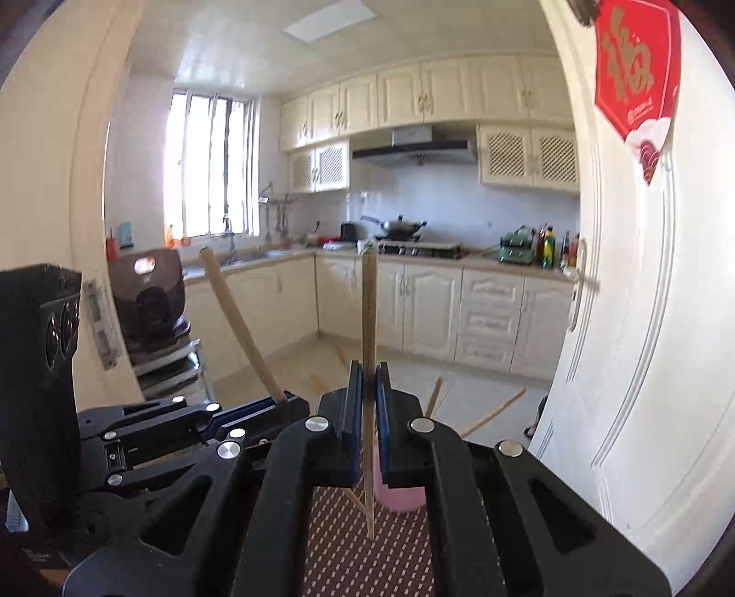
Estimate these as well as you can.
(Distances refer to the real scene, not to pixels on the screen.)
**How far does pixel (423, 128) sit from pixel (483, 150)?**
Roughly 0.438 m in a straight line.

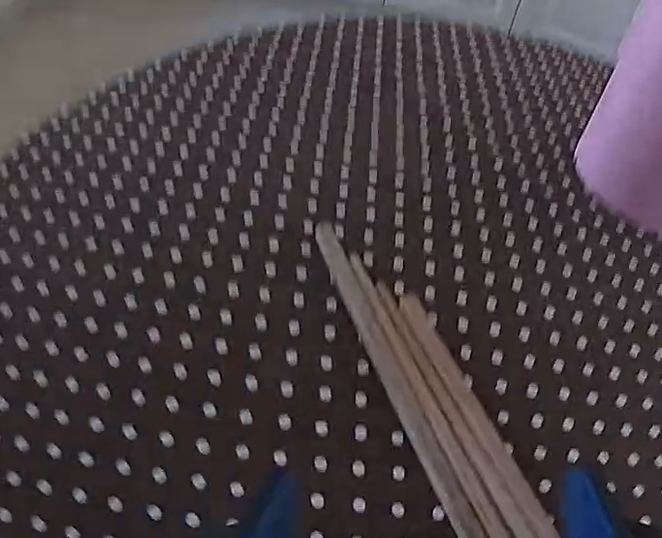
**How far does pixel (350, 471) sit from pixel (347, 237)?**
Roughly 0.093 m in a straight line.

